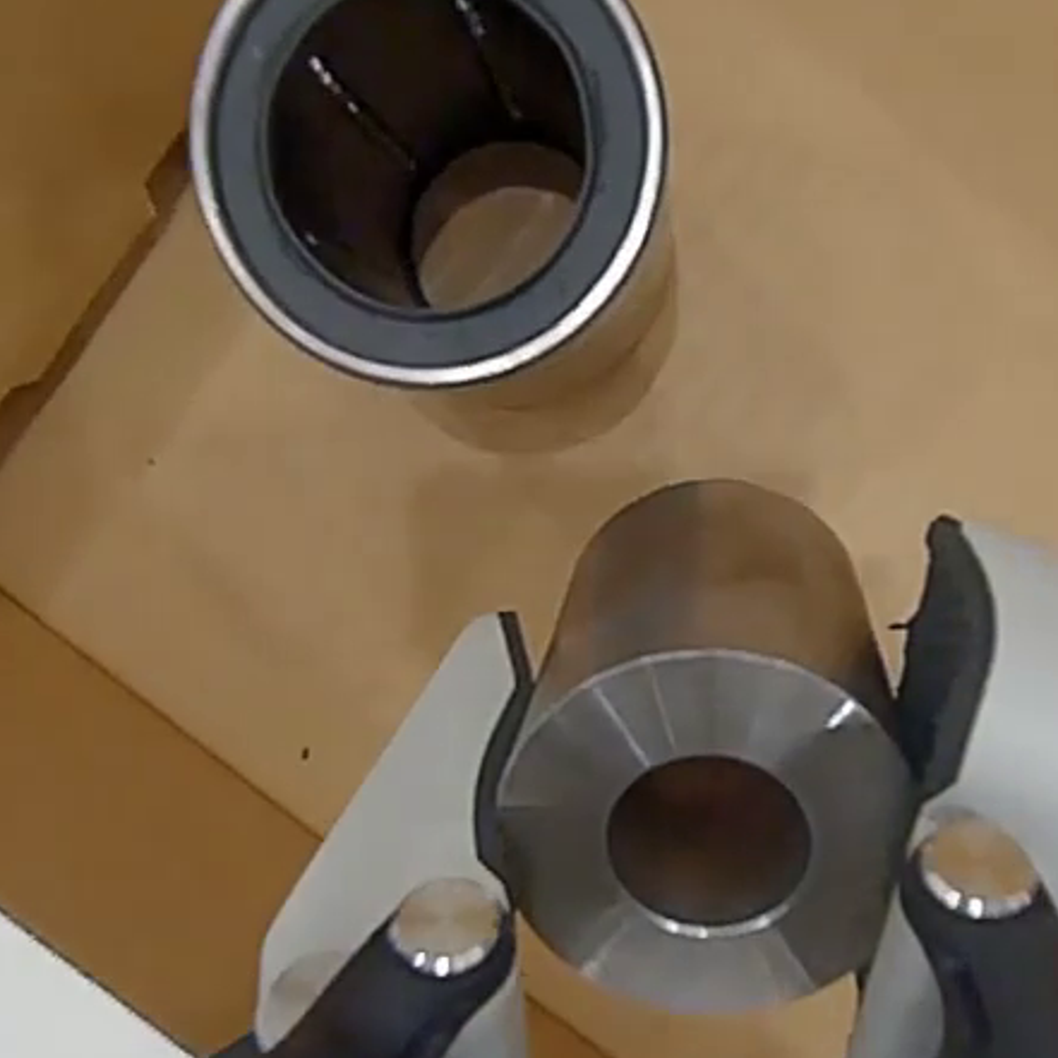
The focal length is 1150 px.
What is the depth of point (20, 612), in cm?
19.9
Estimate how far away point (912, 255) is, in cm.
18.3
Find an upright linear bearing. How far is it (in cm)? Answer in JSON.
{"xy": [421, 130], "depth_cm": 16.1}
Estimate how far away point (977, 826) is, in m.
0.092
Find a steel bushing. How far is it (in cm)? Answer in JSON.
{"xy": [701, 840], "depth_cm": 10.7}
